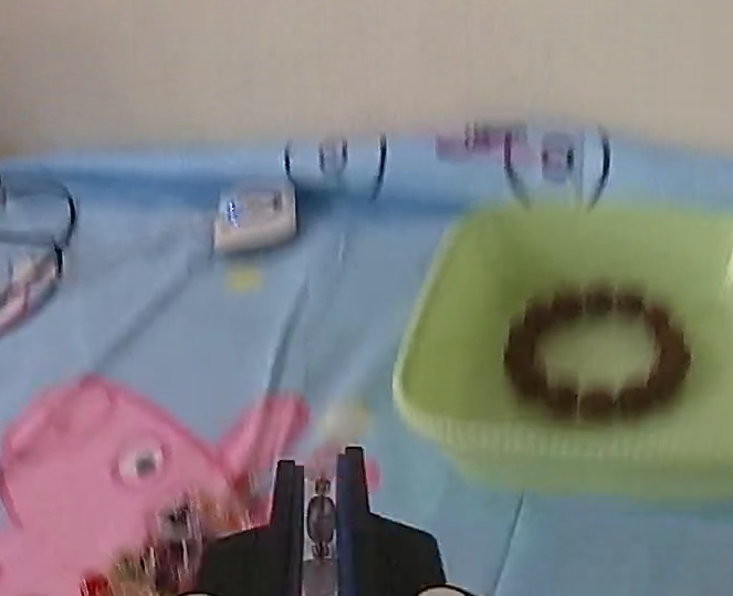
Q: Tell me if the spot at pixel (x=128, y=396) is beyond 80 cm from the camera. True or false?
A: false
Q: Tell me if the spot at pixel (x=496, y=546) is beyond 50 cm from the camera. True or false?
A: false
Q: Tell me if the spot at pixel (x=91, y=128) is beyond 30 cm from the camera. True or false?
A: true
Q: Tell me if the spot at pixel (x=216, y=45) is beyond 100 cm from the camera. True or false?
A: false
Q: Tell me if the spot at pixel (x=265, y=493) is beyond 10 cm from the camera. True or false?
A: true
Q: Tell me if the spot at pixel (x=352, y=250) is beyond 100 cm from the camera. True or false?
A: false
